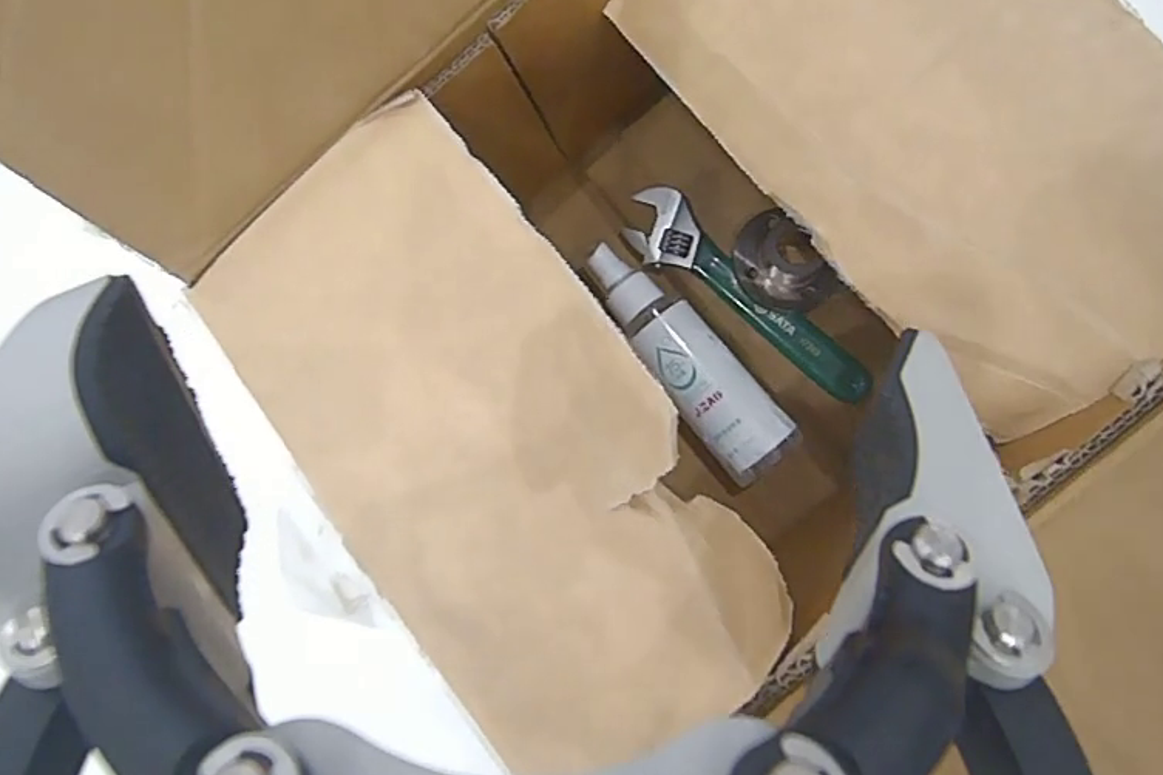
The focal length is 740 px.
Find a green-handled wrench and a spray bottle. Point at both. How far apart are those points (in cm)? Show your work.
Green-handled wrench: pixel (675, 240), depth ~ 39.5 cm
Spray bottle: pixel (683, 352), depth ~ 35.8 cm
Difference in the image plane ~ 5.8 cm
Depth difference = 39.5 - 35.8 = 3.7 cm
Total distance = sqrt(difference in the image plane**2 + depth difference**2) = sqrt(5.8**2 + 3.7**2) = 6.9 cm
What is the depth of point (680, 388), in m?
0.360
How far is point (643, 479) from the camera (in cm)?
22.7
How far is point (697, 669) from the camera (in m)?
0.221
